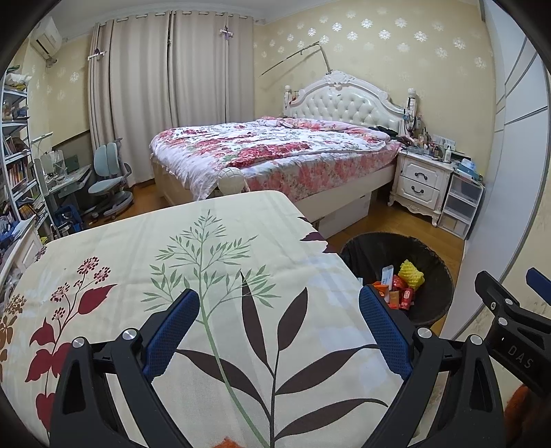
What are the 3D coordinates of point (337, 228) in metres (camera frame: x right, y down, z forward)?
(0.427, -0.019, 1.456)

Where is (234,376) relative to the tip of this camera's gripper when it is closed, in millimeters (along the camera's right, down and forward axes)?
(-41, 104, 35)

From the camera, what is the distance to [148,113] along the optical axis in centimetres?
208.3

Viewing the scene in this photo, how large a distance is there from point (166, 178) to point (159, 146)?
30.1cm

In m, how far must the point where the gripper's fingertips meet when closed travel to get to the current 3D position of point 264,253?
0.19

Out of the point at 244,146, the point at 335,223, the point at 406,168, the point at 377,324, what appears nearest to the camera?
the point at 377,324

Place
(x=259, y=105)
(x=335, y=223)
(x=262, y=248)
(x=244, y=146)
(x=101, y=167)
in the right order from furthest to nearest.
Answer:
(x=259, y=105) → (x=101, y=167) → (x=335, y=223) → (x=244, y=146) → (x=262, y=248)

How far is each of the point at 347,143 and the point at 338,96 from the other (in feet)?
4.58

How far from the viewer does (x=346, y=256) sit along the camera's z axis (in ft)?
1.43

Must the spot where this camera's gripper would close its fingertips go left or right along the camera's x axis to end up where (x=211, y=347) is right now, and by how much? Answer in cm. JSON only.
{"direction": "left", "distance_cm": 6.9}

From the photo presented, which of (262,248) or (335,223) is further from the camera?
(335,223)

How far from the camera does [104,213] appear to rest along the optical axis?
1.74m

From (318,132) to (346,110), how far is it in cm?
87.9

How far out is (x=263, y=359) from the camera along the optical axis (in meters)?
0.18

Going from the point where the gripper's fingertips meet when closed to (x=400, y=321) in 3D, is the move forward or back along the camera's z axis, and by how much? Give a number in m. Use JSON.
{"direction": "back", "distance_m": 0.055}

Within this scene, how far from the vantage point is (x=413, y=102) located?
58.73 inches

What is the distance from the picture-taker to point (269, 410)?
0.450 ft

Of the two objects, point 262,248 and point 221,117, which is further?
point 221,117

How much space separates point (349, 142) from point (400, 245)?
1.05 meters

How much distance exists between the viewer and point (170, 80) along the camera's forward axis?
2.03m

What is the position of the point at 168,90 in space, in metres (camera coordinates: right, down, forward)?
(-1.457, -1.889, 2.094)

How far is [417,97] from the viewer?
148.6 centimetres

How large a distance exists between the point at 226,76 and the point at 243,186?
289.9 cm

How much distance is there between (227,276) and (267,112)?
357.9 cm

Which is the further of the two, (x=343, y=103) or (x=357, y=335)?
(x=343, y=103)

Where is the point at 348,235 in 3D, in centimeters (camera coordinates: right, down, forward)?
(51.3, 2.7, 146.1)

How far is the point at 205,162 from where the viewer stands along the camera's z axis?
78.0 centimetres
